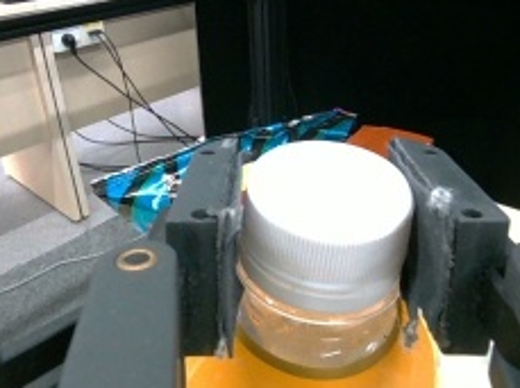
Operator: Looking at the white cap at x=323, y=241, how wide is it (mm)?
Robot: 27
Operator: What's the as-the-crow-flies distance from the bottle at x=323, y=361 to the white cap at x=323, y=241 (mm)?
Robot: 23
